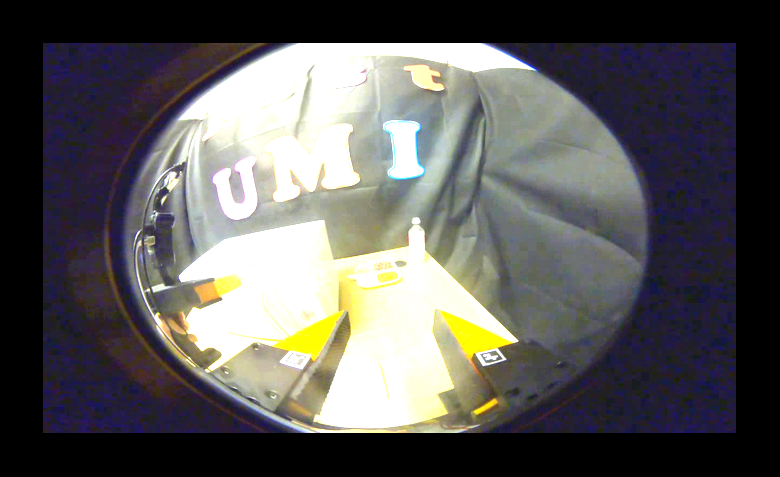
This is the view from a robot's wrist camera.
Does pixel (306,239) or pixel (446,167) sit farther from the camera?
pixel (446,167)
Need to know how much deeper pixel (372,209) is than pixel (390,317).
288 millimeters
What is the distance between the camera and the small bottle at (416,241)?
627 millimeters
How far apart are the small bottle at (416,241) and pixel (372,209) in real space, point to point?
241 millimeters
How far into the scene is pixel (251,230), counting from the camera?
585 millimeters
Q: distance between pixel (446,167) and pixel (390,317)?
706 millimeters
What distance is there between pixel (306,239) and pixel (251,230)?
494 millimeters
